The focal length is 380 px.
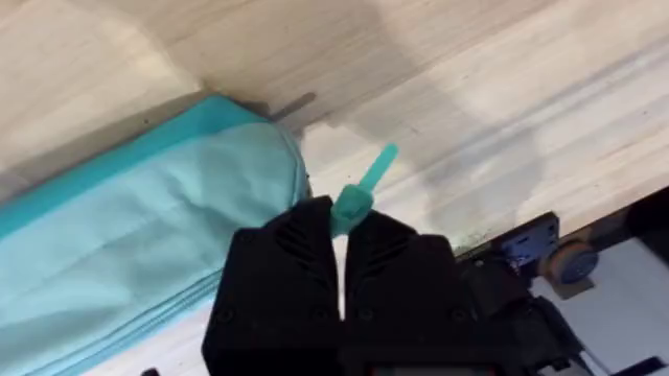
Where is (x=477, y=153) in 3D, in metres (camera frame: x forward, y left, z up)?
(0.327, -0.118, 0.025)

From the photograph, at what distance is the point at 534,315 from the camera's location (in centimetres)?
35.3

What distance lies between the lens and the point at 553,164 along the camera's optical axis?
37.3 centimetres

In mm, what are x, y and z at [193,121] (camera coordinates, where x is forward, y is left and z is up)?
(207, 79, 33)

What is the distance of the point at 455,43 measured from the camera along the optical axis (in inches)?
9.84

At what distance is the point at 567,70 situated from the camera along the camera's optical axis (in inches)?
11.63

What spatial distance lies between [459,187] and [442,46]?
14.6 centimetres

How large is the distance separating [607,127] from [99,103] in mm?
411

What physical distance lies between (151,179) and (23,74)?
0.080 metres

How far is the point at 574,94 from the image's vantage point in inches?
12.43

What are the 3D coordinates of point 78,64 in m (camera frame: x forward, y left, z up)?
(0.193, 0.131, 0.060)

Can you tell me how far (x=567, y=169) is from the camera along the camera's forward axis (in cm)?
38.5

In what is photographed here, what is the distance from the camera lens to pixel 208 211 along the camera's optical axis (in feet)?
0.639

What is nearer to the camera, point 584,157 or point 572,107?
point 572,107

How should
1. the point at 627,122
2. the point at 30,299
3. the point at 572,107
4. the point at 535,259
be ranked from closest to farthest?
the point at 30,299
the point at 572,107
the point at 627,122
the point at 535,259

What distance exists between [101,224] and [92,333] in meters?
0.051

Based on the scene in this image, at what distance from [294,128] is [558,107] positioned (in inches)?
8.84

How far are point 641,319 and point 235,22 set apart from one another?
7.266ft

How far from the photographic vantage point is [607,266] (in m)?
1.887

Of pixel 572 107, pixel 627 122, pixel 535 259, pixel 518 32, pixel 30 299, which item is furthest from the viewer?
pixel 535 259

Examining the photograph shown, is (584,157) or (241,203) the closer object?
(241,203)

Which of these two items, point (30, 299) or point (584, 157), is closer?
point (30, 299)

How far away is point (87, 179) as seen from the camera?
0.630 feet
